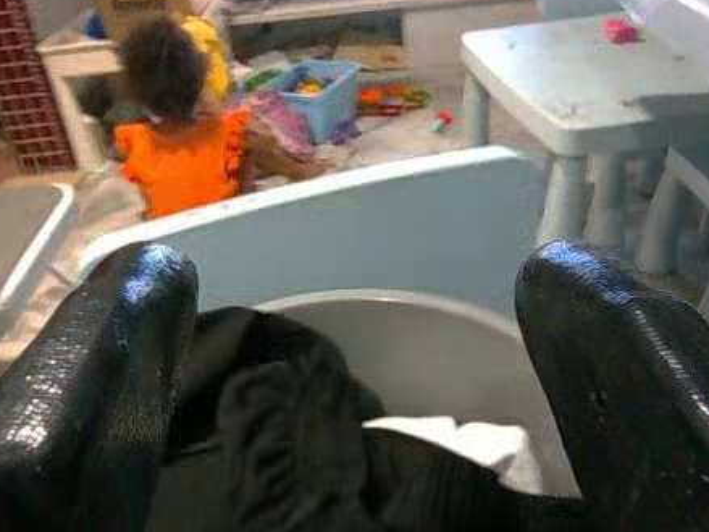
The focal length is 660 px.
Is the spot at (685, 181) less than 200 centimetres out from the lens? (Y/N)
Answer: Y
What's the depth of the spot at (414, 299) in this frame?
Answer: 46.0 centimetres
Looking at this photo, what's the depth of the spot at (92, 308)?
Answer: 7.5 centimetres
Please report the distance between the lens and the spot at (291, 282).
Answer: 49.9 centimetres
What's the camera's distance to the spot at (645, 301)?
Answer: 7.8 centimetres
How far is the spot at (530, 521) from me, looking through this camera?
Answer: 29.4 centimetres
How far is the spot at (587, 451) from me, looking through this camera?
Answer: 8.6 centimetres
Measure how far the spot at (530, 521) and the spot at (92, 308) are from each other.
Answer: 26.5 centimetres
